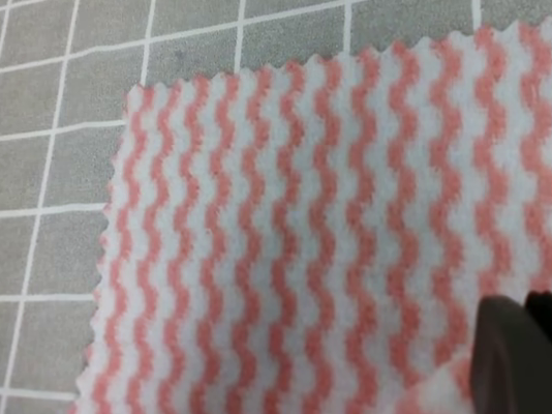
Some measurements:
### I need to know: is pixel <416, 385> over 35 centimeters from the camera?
no

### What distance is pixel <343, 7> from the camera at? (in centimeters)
It's roughly 25.1 centimeters from the lens.

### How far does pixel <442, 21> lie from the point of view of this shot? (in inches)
Roughly 9.1 inches.

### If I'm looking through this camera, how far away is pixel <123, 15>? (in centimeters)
Roughly 30.1 centimeters from the viewpoint.

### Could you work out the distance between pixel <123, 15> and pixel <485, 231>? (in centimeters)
Around 19.7 centimeters, point to point.

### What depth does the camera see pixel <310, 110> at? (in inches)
It's roughly 9.5 inches from the lens.

